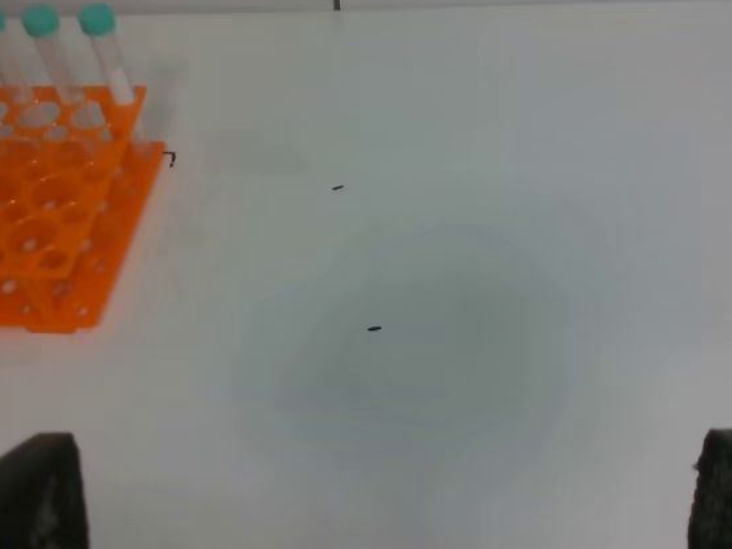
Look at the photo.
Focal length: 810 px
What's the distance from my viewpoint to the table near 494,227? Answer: roughly 20.7 in
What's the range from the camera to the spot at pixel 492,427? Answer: roughly 16.8 in
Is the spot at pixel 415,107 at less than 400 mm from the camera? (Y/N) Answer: N
